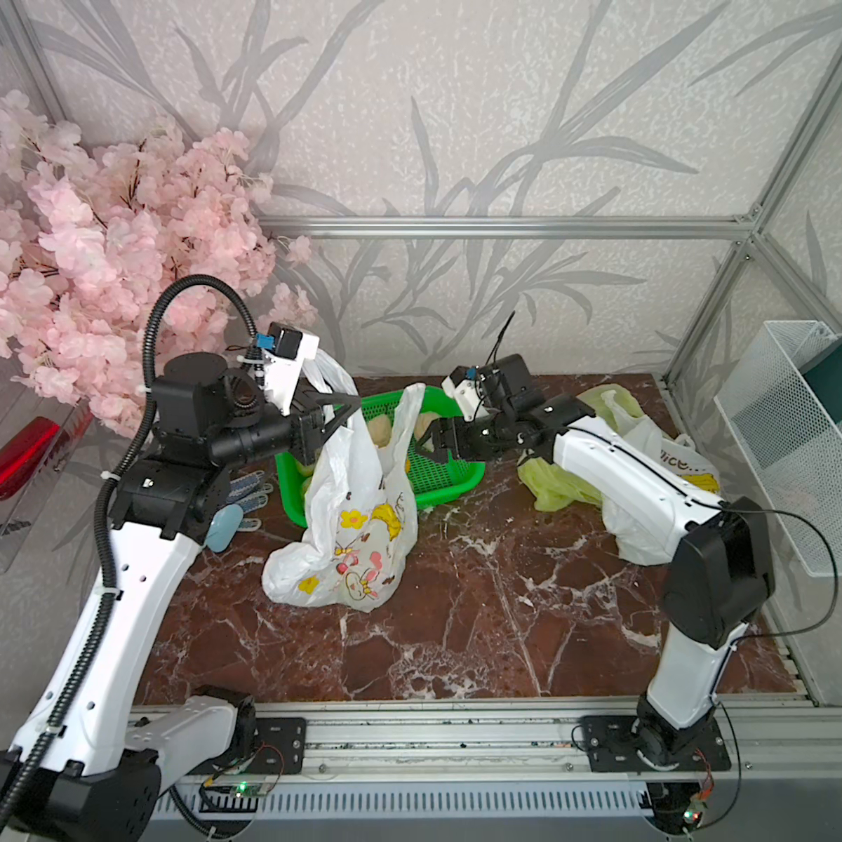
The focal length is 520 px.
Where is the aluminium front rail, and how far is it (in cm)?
(774, 744), 76.4 cm
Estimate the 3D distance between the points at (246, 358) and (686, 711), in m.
0.648
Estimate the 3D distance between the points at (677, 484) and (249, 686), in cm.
68.9
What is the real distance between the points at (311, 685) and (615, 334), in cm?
96.3
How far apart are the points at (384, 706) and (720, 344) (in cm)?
98.6
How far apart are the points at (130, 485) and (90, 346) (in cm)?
21.7
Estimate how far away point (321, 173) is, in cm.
90.6
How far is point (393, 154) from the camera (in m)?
0.886
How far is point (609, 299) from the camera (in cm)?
112.0
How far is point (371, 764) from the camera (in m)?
0.740
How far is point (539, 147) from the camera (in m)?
0.882
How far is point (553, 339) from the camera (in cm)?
120.2
